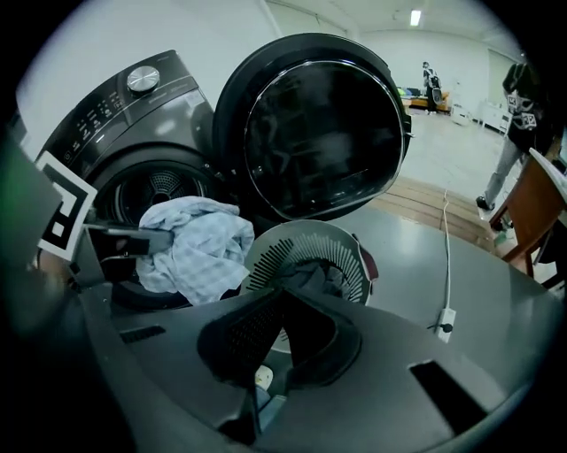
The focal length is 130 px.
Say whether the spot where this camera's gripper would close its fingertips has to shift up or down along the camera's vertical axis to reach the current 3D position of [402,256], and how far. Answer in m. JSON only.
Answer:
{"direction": "down", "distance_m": 0.082}

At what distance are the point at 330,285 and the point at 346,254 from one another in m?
0.13

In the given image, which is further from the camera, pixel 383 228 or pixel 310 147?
pixel 383 228

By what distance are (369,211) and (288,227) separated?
1.725 ft

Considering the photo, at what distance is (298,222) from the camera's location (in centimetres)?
39.2

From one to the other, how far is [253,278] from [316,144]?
42.4cm

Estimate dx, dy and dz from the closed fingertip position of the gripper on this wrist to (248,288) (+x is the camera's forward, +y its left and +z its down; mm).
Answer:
(290, 103, 155)

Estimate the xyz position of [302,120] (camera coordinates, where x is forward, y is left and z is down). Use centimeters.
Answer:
(20.0, -3.5, -18.2)

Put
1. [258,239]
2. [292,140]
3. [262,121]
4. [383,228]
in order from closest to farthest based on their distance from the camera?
[262,121]
[292,140]
[258,239]
[383,228]

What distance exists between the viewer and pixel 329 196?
1.080ft

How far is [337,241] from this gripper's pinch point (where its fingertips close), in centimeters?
30.9

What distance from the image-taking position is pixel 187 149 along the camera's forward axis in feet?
0.77

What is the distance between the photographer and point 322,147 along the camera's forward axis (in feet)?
0.80

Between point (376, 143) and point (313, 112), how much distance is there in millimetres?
160

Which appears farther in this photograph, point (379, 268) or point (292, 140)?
point (379, 268)

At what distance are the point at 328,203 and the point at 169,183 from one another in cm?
73.8

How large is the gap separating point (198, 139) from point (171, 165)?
0.08 metres

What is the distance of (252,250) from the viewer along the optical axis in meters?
0.41

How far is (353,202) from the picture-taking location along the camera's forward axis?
30.6cm

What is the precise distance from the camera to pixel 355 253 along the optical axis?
312 millimetres

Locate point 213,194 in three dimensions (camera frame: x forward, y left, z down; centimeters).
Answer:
(32.9, 18.4, -8.0)

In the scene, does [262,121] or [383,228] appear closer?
[262,121]

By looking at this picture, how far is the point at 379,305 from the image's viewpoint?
378mm

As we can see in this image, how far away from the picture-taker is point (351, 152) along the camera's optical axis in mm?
253

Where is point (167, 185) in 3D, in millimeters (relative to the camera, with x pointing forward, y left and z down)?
(540, 582, -197)

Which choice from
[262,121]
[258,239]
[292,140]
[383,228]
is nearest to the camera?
[262,121]

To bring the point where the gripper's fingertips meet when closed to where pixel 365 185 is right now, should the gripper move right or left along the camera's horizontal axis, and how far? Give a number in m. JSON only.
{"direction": "right", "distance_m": 0.219}
